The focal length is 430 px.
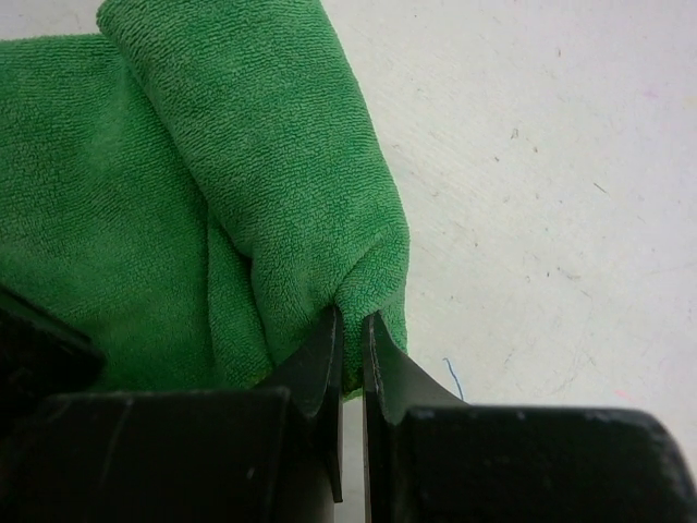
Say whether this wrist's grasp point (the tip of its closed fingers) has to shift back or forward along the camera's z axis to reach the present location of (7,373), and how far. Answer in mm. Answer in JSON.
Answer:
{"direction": "back", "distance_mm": 46}

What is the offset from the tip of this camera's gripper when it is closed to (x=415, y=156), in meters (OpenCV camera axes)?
(0.030, -0.072, 0.058)

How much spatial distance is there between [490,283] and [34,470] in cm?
20.3

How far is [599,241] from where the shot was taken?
240 mm

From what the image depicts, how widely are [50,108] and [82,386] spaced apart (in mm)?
93

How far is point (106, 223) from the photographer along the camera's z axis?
0.144 metres

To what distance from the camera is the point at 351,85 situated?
144 millimetres

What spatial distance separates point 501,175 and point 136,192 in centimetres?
17.1

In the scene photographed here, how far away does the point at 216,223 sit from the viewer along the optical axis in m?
0.152

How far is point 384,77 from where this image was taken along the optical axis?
0.207 metres

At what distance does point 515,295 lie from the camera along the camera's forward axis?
216 millimetres

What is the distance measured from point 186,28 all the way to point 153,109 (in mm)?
37

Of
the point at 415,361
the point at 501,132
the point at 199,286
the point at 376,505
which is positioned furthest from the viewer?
the point at 501,132

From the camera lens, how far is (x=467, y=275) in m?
0.208

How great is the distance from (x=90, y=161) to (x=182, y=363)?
2.98 inches

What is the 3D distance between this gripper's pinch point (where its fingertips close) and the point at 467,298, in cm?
7.9

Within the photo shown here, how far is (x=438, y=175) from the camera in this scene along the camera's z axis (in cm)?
21.0

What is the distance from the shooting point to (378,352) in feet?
0.332

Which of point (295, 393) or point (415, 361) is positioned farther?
point (415, 361)

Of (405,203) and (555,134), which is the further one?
(555,134)

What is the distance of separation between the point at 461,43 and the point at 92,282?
20.7cm

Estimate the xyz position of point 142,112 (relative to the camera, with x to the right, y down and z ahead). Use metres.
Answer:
(-0.077, -0.055, 0.151)

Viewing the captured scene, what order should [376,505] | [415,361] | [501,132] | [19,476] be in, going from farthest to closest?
[501,132]
[415,361]
[376,505]
[19,476]

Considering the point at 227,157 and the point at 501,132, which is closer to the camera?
the point at 227,157

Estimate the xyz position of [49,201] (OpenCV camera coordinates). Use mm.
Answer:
(-102, -22, 140)

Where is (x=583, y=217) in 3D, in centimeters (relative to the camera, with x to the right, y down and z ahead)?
(12.6, -2.8, 23.8)

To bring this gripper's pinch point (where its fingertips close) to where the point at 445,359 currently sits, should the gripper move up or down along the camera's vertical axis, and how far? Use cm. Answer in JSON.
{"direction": "down", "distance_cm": 2.4}
